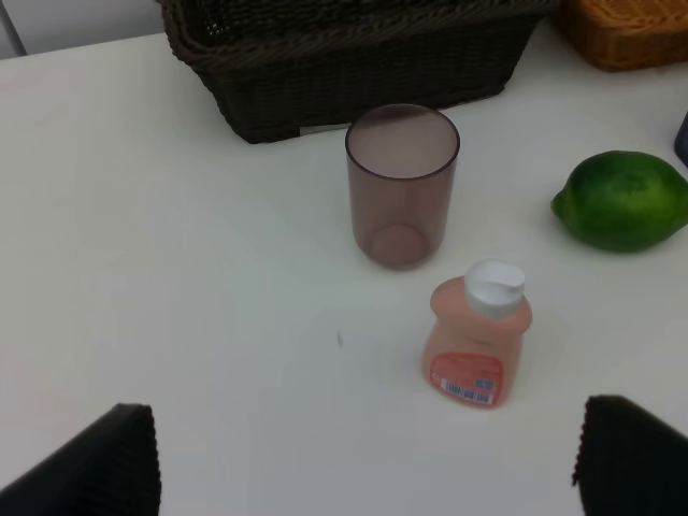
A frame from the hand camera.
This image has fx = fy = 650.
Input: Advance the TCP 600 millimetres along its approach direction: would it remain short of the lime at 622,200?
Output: no
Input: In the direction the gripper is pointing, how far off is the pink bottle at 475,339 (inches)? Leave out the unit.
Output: 7.4
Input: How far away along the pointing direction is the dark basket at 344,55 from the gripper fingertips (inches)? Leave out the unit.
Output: 15.5
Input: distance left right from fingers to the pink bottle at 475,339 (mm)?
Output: right by 62
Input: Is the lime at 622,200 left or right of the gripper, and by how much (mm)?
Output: right by 173
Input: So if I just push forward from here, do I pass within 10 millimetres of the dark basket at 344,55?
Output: no
